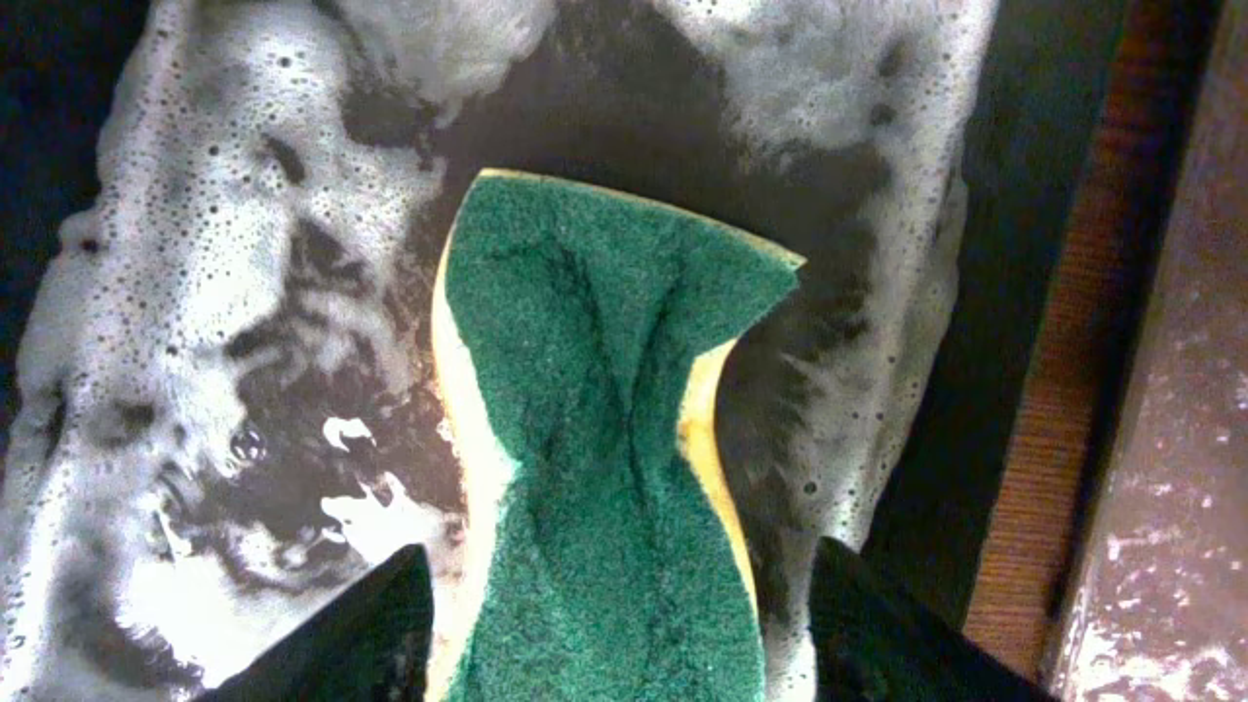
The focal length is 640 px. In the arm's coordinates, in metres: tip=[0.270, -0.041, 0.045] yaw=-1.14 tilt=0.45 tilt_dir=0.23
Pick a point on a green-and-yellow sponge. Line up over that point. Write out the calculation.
Green-and-yellow sponge: pixel (607, 390)
Where the gripper would land: (614, 554)
Offset right in the image ~ -0.001 m
Offset up in the image ~ 0.027 m
Image right, in the arm's axes = (cos(yaw), sin(yaw)) = (cos(-1.14), sin(-1.14)) = (0.418, -0.909)
Image up, in the arm's axes = (-sin(yaw), cos(yaw)) = (0.909, 0.418)
Move = offset right * image right + offset up * image up = -0.001 * (0.418, -0.909) + 0.027 * (0.909, 0.418) = (0.024, 0.012) m
Target = tip + move = (0.270, -0.041) + (0.024, 0.012) = (0.294, -0.029) m
Length of the move = sqrt(0.024**2 + 0.012**2) = 0.027 m
Lined up before moving (within 0.02 m)? 0.027 >= 0.02, so no
